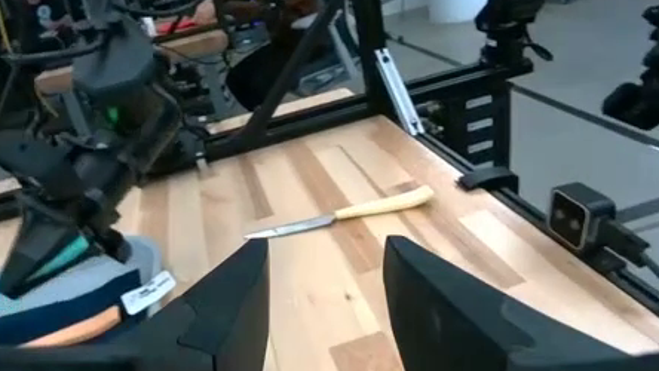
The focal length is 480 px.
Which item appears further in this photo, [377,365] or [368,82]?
[368,82]

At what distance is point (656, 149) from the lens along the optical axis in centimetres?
223.0

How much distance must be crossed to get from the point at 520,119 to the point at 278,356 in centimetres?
261.2

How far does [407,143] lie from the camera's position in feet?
2.31

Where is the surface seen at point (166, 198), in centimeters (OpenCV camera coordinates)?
(-23.4, 1.8, 67.3)

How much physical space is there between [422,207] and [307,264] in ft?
0.49

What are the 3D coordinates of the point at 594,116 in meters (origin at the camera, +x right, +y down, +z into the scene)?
(1.331, -0.351, 2.536)

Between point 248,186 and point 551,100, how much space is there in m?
2.60

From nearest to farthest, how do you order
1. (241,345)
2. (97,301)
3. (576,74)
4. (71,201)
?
(241,345) → (71,201) → (97,301) → (576,74)

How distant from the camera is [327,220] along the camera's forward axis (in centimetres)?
55.2

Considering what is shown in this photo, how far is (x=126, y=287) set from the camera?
1.521ft

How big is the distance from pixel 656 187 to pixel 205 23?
197.9cm

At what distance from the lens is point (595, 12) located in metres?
4.25

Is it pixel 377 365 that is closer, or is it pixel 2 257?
pixel 377 365

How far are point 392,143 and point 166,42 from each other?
1.56 m

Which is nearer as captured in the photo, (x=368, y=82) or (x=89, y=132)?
(x=89, y=132)

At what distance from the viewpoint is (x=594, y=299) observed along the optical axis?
398 millimetres

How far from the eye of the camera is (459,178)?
582 millimetres

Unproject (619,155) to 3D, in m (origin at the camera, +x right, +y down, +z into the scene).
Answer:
(1.283, -0.137, 2.244)

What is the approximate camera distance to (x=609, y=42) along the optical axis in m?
3.54

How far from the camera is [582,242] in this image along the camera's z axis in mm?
431

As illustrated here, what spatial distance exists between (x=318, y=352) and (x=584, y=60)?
3501 millimetres

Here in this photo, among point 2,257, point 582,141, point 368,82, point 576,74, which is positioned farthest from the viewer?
point 576,74
